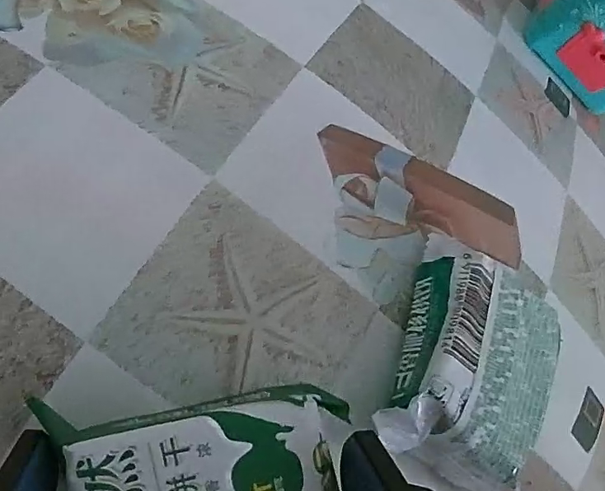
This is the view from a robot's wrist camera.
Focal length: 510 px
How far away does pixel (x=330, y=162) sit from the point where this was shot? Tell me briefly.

Roughly 17.2 cm from the viewpoint.

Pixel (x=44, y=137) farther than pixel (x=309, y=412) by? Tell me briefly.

Depth difference is 2.1 cm.

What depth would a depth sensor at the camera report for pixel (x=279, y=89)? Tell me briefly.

It's 17.4 cm away.

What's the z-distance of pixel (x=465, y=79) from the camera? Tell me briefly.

Approximately 22.4 cm.

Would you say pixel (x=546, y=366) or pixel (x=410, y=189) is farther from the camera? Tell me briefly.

Pixel (x=410, y=189), by depth.

